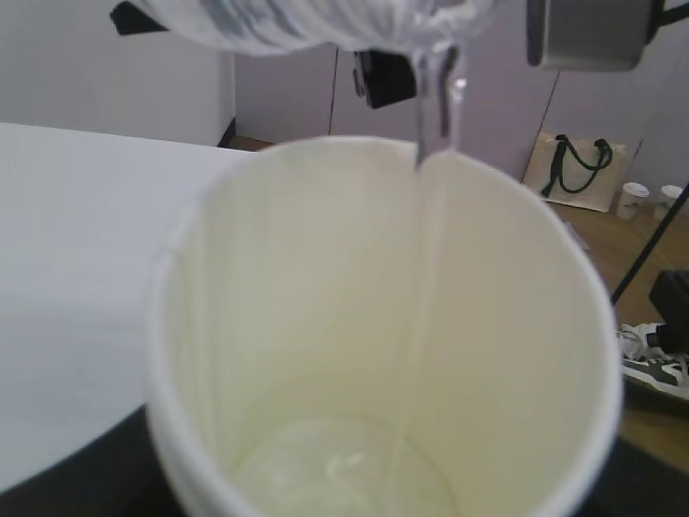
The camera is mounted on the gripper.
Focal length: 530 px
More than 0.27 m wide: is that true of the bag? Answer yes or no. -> Yes.
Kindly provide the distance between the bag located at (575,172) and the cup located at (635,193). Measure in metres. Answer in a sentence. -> A string stretched from the bag located at (575,172) to the cup located at (635,193) would measure 0.24 m.
